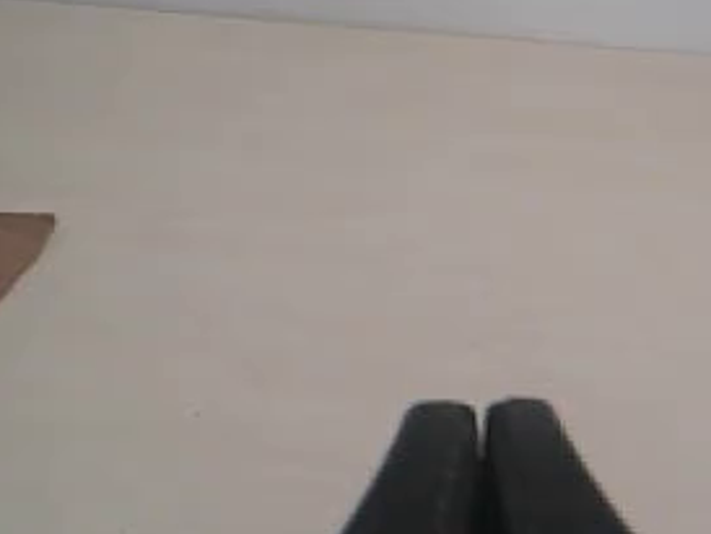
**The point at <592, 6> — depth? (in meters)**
0.68 m

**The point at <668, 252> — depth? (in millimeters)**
511 mm

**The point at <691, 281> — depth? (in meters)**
0.49 m

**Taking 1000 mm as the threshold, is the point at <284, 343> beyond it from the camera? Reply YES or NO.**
NO

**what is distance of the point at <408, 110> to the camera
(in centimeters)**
62 cm

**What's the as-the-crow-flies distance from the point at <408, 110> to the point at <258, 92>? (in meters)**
0.08 m

